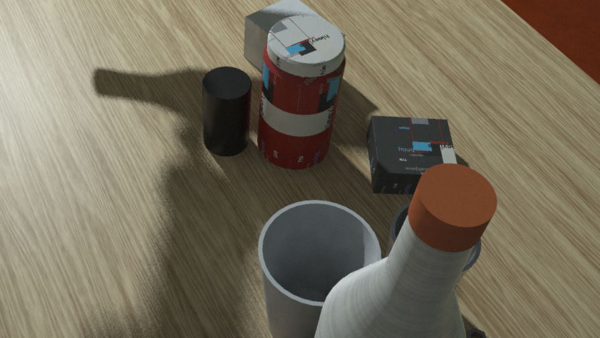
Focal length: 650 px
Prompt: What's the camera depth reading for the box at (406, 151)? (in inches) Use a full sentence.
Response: Measured from the camera, the box at (406, 151) is 24.4 in away.

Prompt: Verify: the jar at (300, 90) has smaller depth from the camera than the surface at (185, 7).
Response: Yes

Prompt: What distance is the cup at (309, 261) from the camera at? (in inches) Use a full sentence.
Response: Relative to the camera, the cup at (309, 261) sits at a depth of 20.6 in.

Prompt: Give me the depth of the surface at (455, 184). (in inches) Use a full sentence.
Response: The depth of the surface at (455, 184) is 9.7 in.

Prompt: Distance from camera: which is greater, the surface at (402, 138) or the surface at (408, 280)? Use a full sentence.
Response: Seen from the camera, of the surface at (402, 138) and the surface at (408, 280) the further one is the surface at (402, 138).

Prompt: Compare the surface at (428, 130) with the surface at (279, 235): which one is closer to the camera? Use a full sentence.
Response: Between the surface at (279, 235) and the surface at (428, 130), the nearer to the camera turns out to be the surface at (279, 235).

